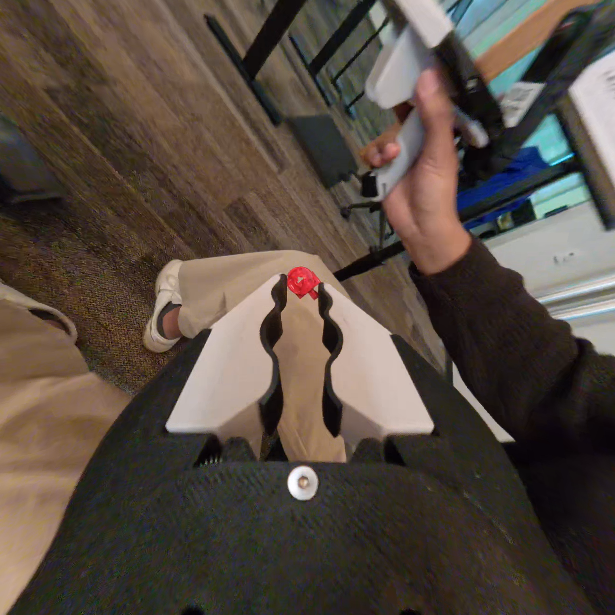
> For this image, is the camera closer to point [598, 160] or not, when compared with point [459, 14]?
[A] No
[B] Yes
B
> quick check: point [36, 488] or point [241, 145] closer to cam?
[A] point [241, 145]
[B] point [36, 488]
B
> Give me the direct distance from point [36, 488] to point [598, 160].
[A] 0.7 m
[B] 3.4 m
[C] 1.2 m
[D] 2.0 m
A
